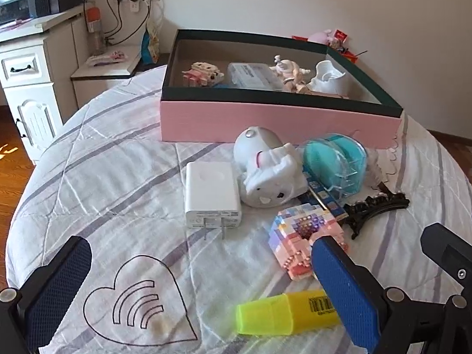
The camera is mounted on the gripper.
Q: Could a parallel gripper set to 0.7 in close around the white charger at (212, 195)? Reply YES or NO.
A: NO
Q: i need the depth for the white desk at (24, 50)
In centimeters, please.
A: 82.4 cm
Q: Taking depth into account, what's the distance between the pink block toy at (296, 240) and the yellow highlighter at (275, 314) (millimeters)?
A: 50 mm
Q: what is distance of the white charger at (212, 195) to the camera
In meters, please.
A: 0.185 m
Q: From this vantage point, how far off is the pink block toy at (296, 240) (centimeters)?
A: 15.6 cm
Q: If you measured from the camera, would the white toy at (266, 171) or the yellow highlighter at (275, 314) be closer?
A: the yellow highlighter
